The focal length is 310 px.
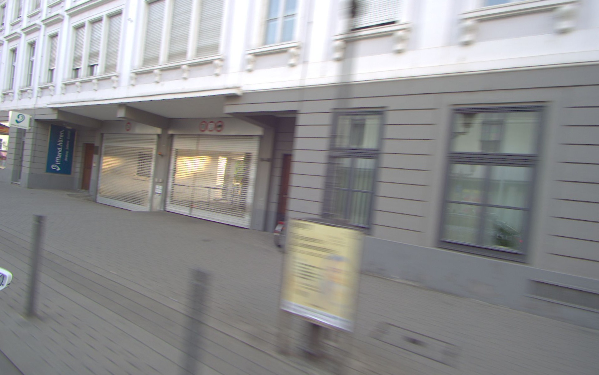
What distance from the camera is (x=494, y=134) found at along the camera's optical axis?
5824 mm

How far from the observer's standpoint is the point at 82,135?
16.8 meters

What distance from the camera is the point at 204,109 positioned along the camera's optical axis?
10.1 m

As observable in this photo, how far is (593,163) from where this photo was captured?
4.58 metres

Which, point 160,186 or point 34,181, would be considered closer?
point 160,186

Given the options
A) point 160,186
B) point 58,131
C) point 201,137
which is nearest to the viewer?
point 201,137

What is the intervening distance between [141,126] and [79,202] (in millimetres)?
4078

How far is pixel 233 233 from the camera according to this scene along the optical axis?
922 cm

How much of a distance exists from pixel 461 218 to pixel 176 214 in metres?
10.1

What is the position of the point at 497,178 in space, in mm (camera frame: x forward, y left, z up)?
(5704, -3634, 310)

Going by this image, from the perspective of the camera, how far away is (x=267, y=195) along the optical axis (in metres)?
9.99

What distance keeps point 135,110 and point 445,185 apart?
10925 mm

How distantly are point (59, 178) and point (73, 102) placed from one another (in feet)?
17.4

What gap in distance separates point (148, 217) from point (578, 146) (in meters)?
11.2

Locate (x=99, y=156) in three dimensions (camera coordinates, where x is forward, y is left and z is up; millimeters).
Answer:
(15446, 10102, 1918)

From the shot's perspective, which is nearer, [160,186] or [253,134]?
[253,134]

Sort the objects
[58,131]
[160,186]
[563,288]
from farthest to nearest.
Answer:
[58,131], [160,186], [563,288]

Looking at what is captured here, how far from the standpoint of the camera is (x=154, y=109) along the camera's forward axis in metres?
11.1

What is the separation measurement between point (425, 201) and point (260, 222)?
18.6 ft

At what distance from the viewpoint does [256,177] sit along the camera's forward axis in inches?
401

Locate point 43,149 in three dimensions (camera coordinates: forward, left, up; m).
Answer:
(15.62, 13.04, 2.28)

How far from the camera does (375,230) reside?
20.4 ft

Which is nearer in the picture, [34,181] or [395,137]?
[395,137]
